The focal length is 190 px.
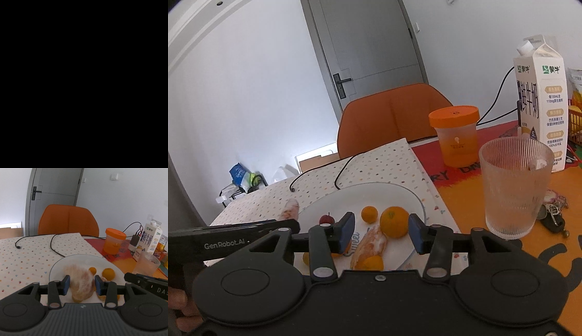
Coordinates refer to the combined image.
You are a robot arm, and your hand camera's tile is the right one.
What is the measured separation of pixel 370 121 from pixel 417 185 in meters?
0.454

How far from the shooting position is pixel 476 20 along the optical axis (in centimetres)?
59.3

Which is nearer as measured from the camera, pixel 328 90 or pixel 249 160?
pixel 328 90

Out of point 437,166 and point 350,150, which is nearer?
point 437,166

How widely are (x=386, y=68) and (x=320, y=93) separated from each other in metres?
0.621

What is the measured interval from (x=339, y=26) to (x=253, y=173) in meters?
1.667

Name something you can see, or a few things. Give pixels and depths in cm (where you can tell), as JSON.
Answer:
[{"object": "small kumquat", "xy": [369, 214], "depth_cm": 27.0}, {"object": "ribbed glass", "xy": [515, 189]}, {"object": "tangerine", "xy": [393, 221], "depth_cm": 22.4}, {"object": "red berry", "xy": [326, 220]}, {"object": "milk carton", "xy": [541, 103]}, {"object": "orange-lidded cup", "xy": [456, 134], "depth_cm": 32.6}]

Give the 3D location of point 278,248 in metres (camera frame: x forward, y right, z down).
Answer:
(0.067, -0.042, 0.032)

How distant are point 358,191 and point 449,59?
114.6 centimetres

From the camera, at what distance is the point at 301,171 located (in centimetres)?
176.8

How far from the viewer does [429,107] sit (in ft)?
2.280

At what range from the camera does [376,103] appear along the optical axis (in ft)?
2.410

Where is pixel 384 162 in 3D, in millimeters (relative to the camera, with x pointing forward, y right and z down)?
(473, 9, -23)

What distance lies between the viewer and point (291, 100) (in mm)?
1545

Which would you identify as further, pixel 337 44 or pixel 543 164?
pixel 337 44

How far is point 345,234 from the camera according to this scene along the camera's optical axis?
10.2 cm

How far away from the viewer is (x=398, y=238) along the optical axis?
226 mm

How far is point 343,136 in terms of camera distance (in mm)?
696
